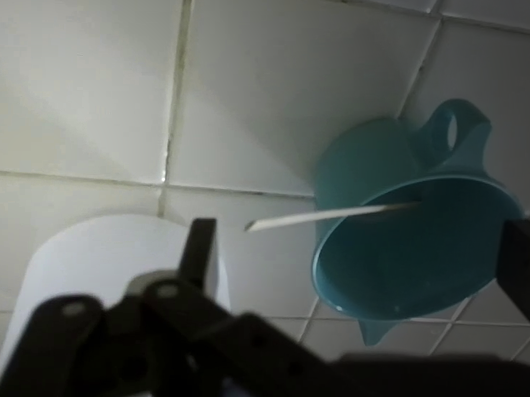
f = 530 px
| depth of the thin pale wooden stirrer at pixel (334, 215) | 232 mm |
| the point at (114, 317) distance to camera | 114 mm |
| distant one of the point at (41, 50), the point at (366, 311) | the point at (366, 311) |
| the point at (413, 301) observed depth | 270 mm |
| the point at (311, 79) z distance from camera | 247 mm |
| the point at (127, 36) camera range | 224 mm |
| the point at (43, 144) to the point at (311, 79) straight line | 133 mm |
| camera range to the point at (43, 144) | 254 mm |
